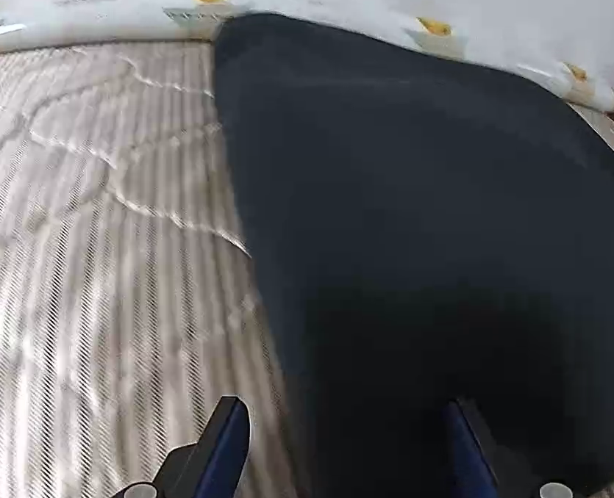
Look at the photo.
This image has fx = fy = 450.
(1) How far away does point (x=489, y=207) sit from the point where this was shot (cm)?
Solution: 18.4 cm.
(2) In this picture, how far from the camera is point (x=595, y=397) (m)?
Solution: 0.135 m.
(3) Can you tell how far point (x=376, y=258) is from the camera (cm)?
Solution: 15.9 cm.
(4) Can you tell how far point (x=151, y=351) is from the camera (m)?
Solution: 0.176 m.
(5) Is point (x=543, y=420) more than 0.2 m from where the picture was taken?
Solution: No.
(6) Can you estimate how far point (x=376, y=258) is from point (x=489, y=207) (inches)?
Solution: 2.5 in.
